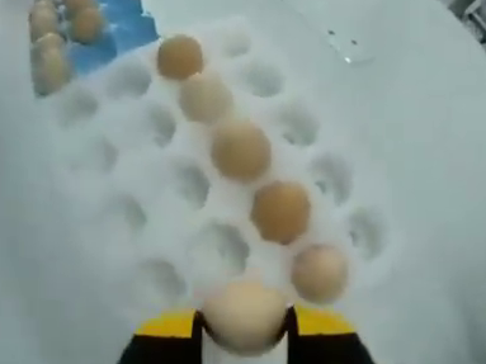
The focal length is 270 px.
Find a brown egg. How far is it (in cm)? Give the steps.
Location: (281, 213)
Edges: (281, 182), (281, 242)
Apparent span = 242 − 182 = 60 px
Physical span ≈ 4.1 cm
Distance = focal length × physical span / apparent span = 270 × 4.1 / 60 = 18.4 cm
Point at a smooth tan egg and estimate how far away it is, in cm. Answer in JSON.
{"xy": [320, 265], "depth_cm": 16.1}
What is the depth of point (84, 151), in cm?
17.9
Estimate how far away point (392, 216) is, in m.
0.23
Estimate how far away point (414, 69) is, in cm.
31.5
